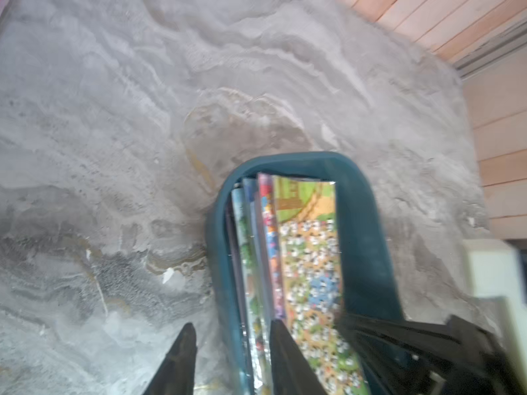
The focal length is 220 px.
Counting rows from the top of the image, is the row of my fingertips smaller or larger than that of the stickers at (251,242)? larger
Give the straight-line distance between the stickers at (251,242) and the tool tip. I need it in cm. 8.6
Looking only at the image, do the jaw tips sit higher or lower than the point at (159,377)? higher
